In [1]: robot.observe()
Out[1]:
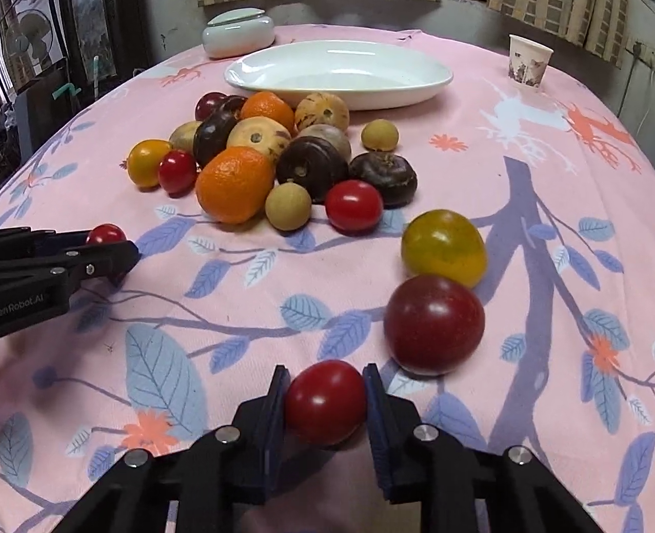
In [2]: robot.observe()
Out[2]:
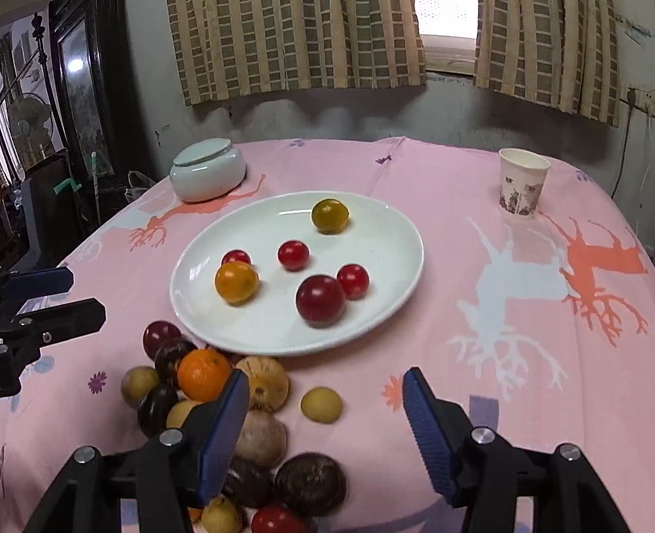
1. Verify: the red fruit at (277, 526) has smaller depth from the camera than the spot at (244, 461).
Yes
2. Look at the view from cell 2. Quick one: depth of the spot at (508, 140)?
Roughly 864 millimeters from the viewpoint.
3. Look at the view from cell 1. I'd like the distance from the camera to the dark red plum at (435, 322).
104 millimeters or so.
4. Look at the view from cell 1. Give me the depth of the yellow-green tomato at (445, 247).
128 millimeters.
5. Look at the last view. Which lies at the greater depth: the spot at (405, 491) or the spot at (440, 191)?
The farther one is the spot at (440, 191).
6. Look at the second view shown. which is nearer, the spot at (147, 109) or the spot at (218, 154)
Pretty sure it's the spot at (218, 154).
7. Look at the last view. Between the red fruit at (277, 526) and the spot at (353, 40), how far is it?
1041 millimeters
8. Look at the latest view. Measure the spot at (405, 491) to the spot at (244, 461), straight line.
Estimated: 103 millimeters.
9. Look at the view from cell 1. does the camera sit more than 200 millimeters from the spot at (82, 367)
No
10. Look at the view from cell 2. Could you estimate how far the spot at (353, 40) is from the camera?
Around 761 millimeters.
